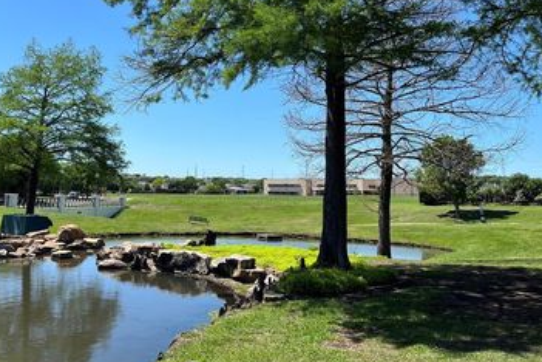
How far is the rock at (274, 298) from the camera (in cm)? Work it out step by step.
Opposite edges: (264, 297), (287, 299)
True size ≈ 39.3 cm
Size in pixels = √((287 - 264)² + (299 - 297)²) = 23 px
Focal length ≈ 660 px
Depth = focal length · true size / size in pixels = 660 · 39.3 / 23 = 1127.7 cm
